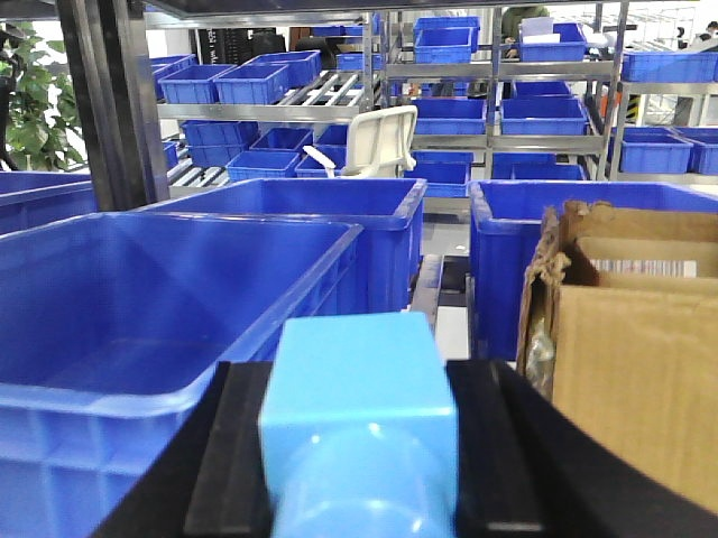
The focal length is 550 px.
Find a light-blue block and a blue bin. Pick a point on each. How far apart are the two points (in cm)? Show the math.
Light-blue block: at (357, 419), depth ≈ 8.7 cm
Blue bin: at (113, 350), depth ≈ 64.2 cm
Gap in the image plane ≈ 29.7 cm
Depth gap = 64.2 - 8.7 = 55.5 cm
Straight-line distance = √(gap in the image plane² + depth gap²) = √(29.7² + 55.5²) = 62.9 cm
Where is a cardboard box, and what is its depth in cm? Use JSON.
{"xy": [634, 336], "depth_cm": 29.6}
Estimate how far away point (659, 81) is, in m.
2.325
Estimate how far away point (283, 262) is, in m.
0.630
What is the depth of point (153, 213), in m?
0.646
